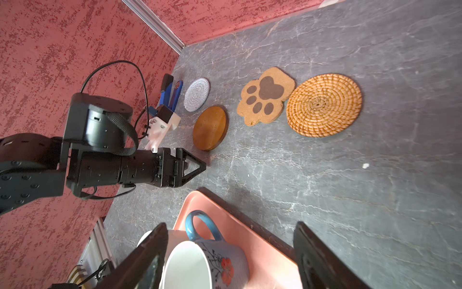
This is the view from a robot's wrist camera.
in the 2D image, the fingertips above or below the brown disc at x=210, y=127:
below
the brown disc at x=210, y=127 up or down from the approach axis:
down
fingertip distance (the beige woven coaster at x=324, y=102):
24.9cm
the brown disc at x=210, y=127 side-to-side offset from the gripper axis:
3.8cm left
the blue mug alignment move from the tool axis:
2.1cm left and 10.4cm down
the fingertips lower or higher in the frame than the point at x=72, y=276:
higher
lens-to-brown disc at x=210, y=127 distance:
39.6cm
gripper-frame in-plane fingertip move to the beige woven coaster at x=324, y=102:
15.7cm right and 2.1cm up
